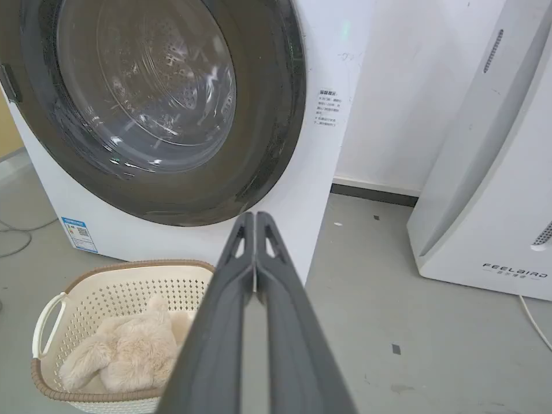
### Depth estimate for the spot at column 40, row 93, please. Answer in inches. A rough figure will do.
17

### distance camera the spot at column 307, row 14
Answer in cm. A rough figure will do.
33

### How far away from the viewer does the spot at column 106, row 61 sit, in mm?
439

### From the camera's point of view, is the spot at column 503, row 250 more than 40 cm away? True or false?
true

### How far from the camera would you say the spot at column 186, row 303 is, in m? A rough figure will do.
0.61

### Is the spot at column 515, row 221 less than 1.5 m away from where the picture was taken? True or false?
true

